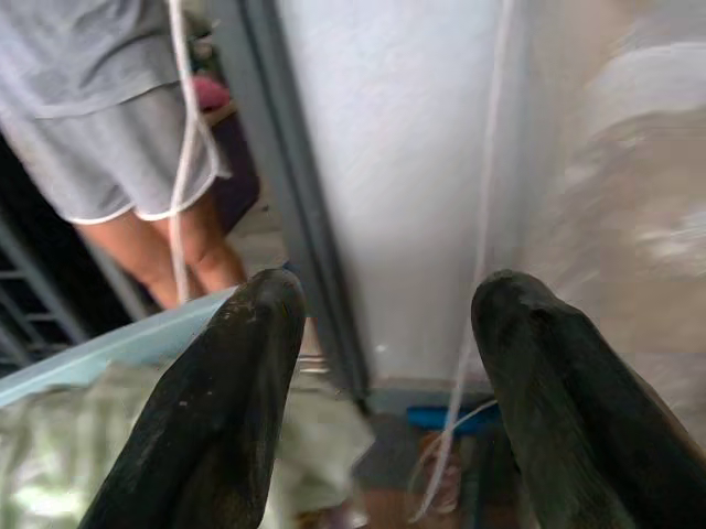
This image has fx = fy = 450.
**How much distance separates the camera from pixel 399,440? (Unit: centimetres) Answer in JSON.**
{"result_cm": 99.7}

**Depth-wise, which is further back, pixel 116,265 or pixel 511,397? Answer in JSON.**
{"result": "pixel 116,265"}

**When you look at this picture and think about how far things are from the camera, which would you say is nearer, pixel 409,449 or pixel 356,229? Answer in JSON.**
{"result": "pixel 356,229"}

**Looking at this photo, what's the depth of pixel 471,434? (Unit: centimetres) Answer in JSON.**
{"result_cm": 95.3}

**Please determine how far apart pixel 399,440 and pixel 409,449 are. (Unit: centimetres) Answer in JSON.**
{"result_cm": 3.1}

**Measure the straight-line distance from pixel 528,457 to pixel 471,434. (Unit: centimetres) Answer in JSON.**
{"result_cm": 96.5}

